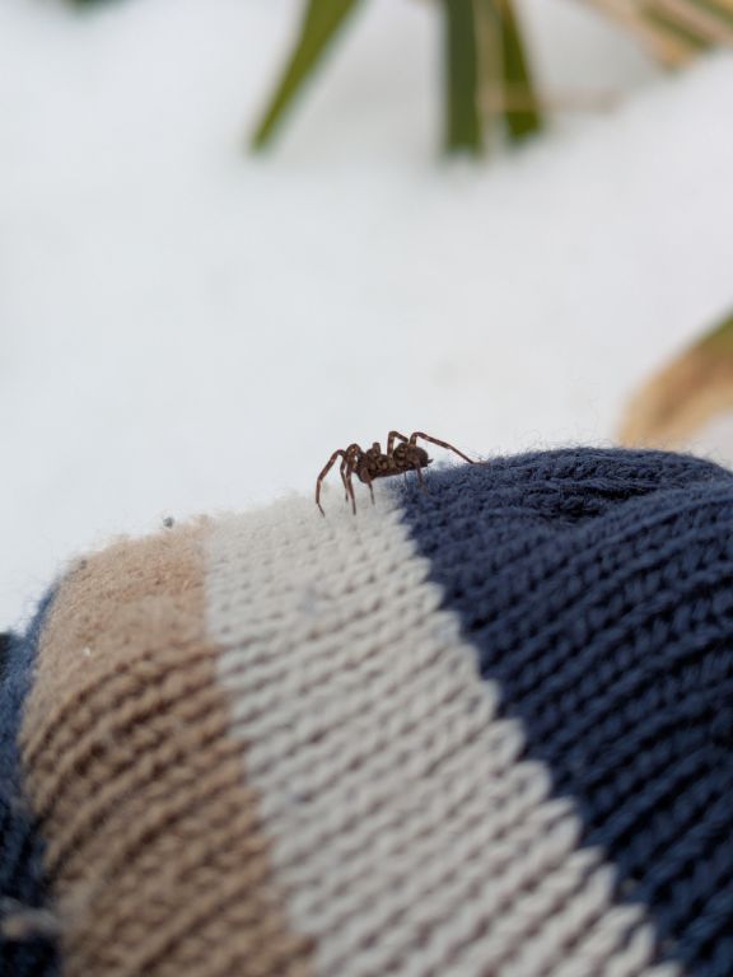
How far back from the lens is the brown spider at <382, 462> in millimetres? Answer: 195
